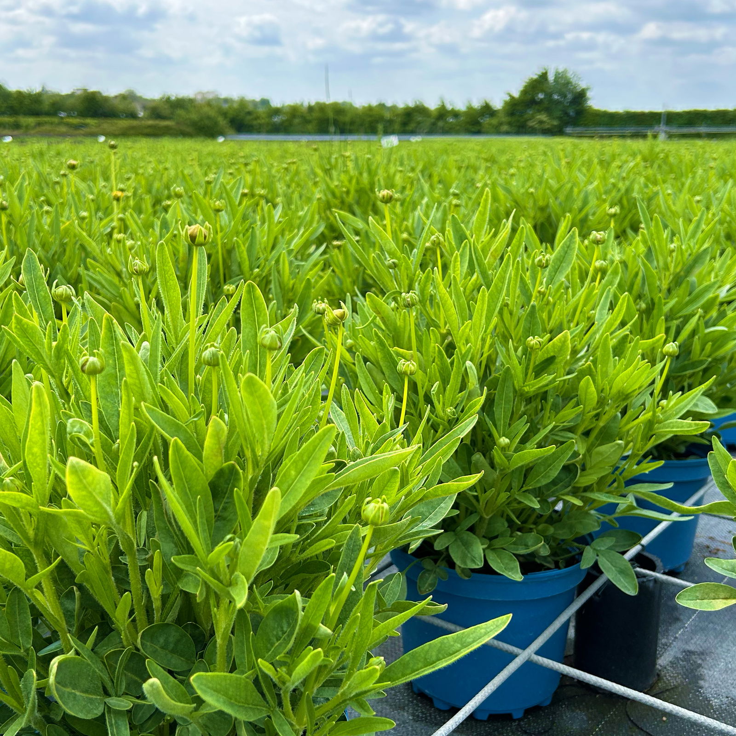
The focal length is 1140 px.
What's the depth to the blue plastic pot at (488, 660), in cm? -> Looking through the camera, the blue plastic pot at (488, 660) is about 115.3 cm away.
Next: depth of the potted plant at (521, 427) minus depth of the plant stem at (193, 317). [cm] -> Along the optical axis, the potted plant at (521, 427) is offset behind the plant stem at (193, 317) by 27.5 cm.
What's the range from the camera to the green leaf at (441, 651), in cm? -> Relative to the camera, the green leaf at (441, 651) sits at a depth of 74.1 cm.
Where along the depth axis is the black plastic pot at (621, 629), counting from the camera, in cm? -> The black plastic pot at (621, 629) has a depth from the camera of 121.0 cm.
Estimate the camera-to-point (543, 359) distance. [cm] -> Along the camera's viewing axis, point (543, 359) is 104.6 cm out.
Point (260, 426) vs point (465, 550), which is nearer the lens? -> Of the two, point (260, 426) and point (465, 550), the one nearest the camera is point (260, 426).
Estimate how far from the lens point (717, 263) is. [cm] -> The distance between the lens and point (717, 263) is 133.2 cm.
